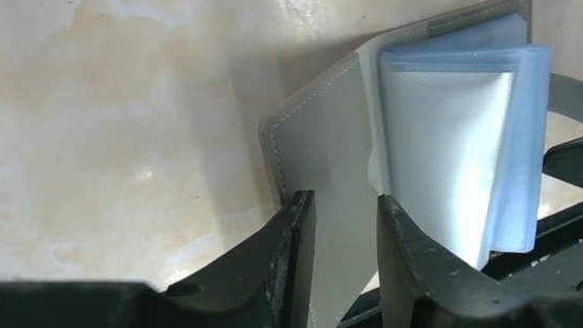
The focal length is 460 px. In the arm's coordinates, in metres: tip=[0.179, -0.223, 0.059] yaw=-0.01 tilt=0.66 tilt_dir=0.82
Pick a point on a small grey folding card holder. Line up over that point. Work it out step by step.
Small grey folding card holder: pixel (319, 147)
Where the gripper would land: (317, 182)
Gap right in the image ≈ 0.003 m
Gap up in the image ≈ 0.012 m
Image right, in the arm's axes = (cos(yaw), sin(yaw)) = (cos(-0.01), sin(-0.01)) = (1.000, -0.010)
Image up, in the arm's axes = (-sin(yaw), cos(yaw)) = (0.010, 1.000)
Move = gap right × image right + gap up × image up = 0.003 × (1.000, -0.010) + 0.012 × (0.010, 1.000) = (0.003, 0.012) m
Goal = tip + move = (0.179, -0.223) + (0.003, 0.012) = (0.182, -0.211) m
Distance to move = √(0.003² + 0.012²) = 0.012 m
Lined up to begin with (within 0.02 m)? 0.012 < 0.02, so yes
